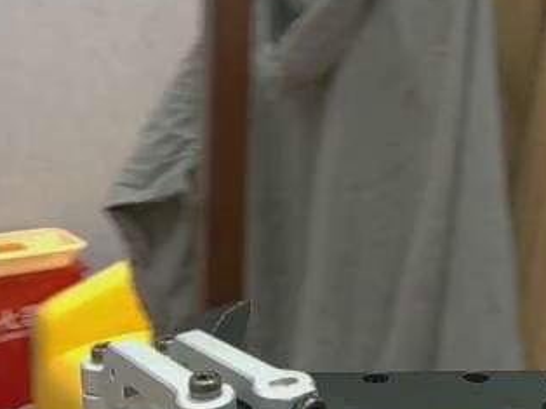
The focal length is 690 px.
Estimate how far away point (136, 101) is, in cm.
214.8
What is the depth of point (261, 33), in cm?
59.1
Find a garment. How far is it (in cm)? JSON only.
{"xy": [381, 246], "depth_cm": 51.4}
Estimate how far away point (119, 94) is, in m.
2.103
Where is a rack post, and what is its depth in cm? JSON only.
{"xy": [230, 63], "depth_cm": 57.8}
